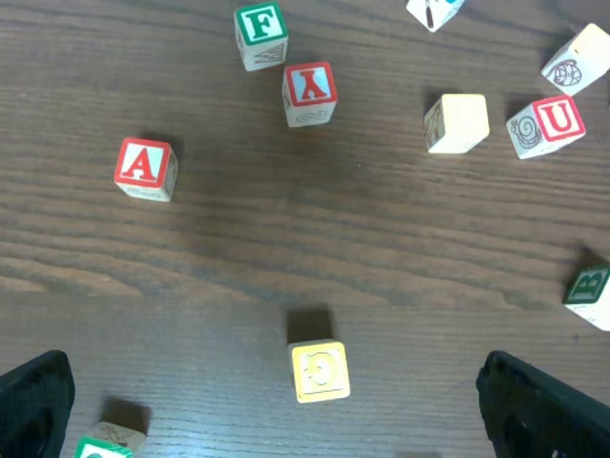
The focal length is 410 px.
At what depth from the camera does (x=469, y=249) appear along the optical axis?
0.954 ft

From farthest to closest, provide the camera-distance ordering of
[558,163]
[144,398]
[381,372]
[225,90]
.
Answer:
[558,163], [225,90], [381,372], [144,398]

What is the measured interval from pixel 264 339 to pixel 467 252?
0.488 ft

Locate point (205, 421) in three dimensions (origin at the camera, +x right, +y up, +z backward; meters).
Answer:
(-0.061, -0.118, -0.247)

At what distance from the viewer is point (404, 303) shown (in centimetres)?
27.8

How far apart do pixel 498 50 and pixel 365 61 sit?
0.106 m

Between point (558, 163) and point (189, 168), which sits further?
point (558, 163)

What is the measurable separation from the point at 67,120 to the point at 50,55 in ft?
0.174

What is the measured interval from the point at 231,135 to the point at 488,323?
21.5 centimetres

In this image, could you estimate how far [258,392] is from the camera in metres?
0.254

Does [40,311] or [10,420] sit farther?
[40,311]

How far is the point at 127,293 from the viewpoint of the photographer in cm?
25.5

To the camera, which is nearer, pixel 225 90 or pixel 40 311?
pixel 40 311

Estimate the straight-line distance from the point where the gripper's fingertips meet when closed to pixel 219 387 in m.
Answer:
0.175

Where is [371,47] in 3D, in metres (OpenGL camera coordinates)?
(0.049, 0.136, -0.314)

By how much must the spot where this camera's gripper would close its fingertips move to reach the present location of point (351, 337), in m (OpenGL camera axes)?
(0.038, -0.036, -0.174)

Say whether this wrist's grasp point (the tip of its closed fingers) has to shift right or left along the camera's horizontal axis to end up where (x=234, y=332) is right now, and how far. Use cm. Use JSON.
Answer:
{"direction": "left", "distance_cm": 3.6}

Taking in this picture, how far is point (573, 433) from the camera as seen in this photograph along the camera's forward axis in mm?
67

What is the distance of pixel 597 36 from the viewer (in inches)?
11.89

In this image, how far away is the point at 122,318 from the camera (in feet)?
0.826

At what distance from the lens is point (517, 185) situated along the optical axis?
30.5cm

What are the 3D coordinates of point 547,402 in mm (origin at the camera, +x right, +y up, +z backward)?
(42, -30, -74)

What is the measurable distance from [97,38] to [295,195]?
18.5cm

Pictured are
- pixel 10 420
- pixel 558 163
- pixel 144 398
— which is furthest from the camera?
pixel 558 163

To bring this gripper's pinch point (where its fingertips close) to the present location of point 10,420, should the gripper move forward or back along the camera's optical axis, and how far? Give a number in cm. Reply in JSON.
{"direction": "back", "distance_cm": 2.3}

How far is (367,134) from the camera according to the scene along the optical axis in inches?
11.76

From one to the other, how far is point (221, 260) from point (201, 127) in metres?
0.094
